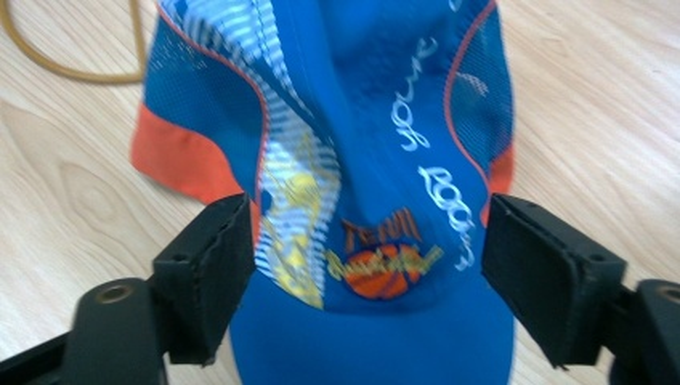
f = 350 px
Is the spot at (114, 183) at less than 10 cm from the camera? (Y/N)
N.
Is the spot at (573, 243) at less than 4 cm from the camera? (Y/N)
N.
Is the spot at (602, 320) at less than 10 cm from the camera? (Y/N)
Y.
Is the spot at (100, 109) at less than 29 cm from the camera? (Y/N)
Y.
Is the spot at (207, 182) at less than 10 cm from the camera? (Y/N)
N.
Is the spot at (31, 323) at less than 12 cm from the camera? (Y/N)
N.
